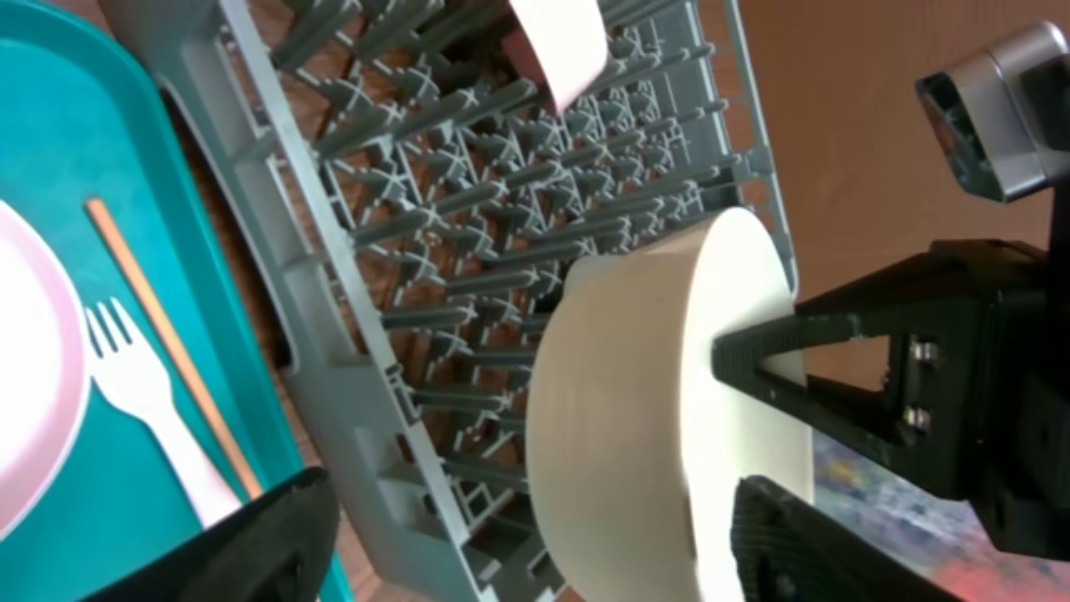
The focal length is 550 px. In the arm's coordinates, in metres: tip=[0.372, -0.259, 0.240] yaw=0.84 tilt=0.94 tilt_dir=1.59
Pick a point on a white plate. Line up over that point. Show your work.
White plate: pixel (42, 326)
Where the gripper would land: (184, 408)
Offset right in the image: about -0.057 m
Offset up in the image: about 0.036 m
Image right, in the arm's axes = (cos(yaw), sin(yaw)) = (cos(0.84), sin(0.84)) = (0.667, 0.745)
Image up, in the arm's axes = (-sin(yaw), cos(yaw)) = (-0.745, 0.667)
Move = offset right * image right + offset up * image up = -0.057 * (0.667, 0.745) + 0.036 * (-0.745, 0.667) = (-0.065, -0.018) m
New position = tip + move = (0.372, -0.259) + (-0.065, -0.018) = (0.307, -0.277) m
Length of the move = sqrt((-0.065)^2 + (-0.018)^2) = 0.067 m
Lined up before the move (within 0.02 m)? 0.067 >= 0.02, so no
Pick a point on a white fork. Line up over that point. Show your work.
White fork: pixel (131, 377)
Where the gripper would land: (184, 408)
Offset right in the image: about -0.025 m
Offset up in the image: about 0.016 m
Image right, in the arm's axes = (cos(yaw), sin(yaw)) = (cos(0.84), sin(0.84)) = (0.667, 0.745)
Image up, in the arm's axes = (-sin(yaw), cos(yaw)) = (-0.745, 0.667)
Move = offset right * image right + offset up * image up = -0.025 * (0.667, 0.745) + 0.016 * (-0.745, 0.667) = (-0.029, -0.008) m
New position = tip + move = (0.372, -0.259) + (-0.029, -0.008) = (0.343, -0.267) m
Length of the move = sqrt((-0.029)^2 + (-0.008)^2) = 0.030 m
Lined up before the move (within 0.02 m)? 0.030 >= 0.02, so no
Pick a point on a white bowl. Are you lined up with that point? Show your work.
White bowl: pixel (647, 437)
Where the gripper would land: (184, 408)
Offset right in the image: about 0.052 m
Offset up in the image: about 0.005 m, ignoring height (the point only appears below the landing spot because of the viewpoint)
Image right, in the arm's axes = (cos(yaw), sin(yaw)) = (cos(0.84), sin(0.84)) = (0.667, 0.745)
Image up, in the arm's axes = (-sin(yaw), cos(yaw)) = (-0.745, 0.667)
Move = offset right * image right + offset up * image up = 0.052 * (0.667, 0.745) + 0.005 * (-0.745, 0.667) = (0.031, 0.042) m
New position = tip + move = (0.372, -0.259) + (0.031, 0.042) = (0.403, -0.217) m
Length of the move = sqrt(0.031^2 + 0.042^2) = 0.052 m
Lined up (within 0.02 m)? 0.052 >= 0.02, so no
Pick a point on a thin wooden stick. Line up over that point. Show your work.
Thin wooden stick: pixel (97, 211)
Where the gripper would land: (184, 408)
Offset right in the image: about -0.043 m
Offset up in the image: about 0.089 m
Image right, in the arm's axes = (cos(yaw), sin(yaw)) = (cos(0.84), sin(0.84)) = (0.667, 0.745)
Image up, in the arm's axes = (-sin(yaw), cos(yaw)) = (-0.745, 0.667)
Move = offset right * image right + offset up * image up = -0.043 * (0.667, 0.745) + 0.089 * (-0.745, 0.667) = (-0.095, 0.027) m
New position = tip + move = (0.372, -0.259) + (-0.095, 0.027) = (0.277, -0.232) m
Length of the move = sqrt((-0.095)^2 + 0.027^2) = 0.099 m
Lined up before the move (within 0.02 m)? 0.099 >= 0.02, so no
